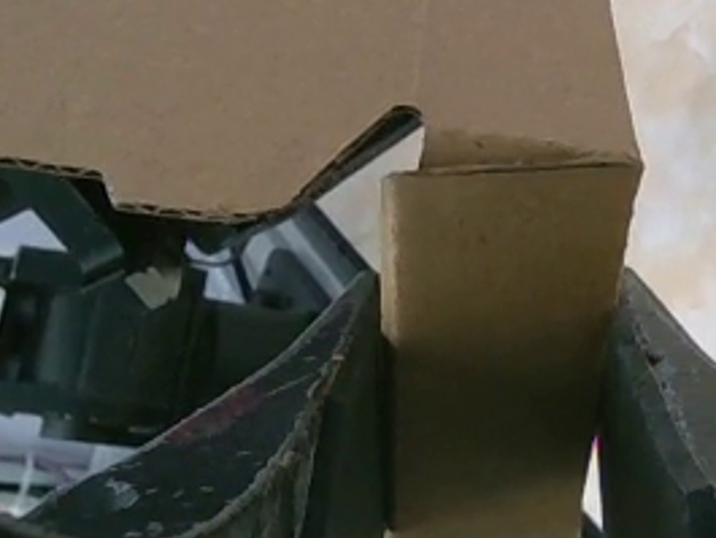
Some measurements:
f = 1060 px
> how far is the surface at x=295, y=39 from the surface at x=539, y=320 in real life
44 millimetres
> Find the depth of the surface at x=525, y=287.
121 millimetres
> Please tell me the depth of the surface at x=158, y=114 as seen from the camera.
115 millimetres
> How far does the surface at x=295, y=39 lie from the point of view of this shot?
126 millimetres
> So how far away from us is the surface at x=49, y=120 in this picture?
114 millimetres
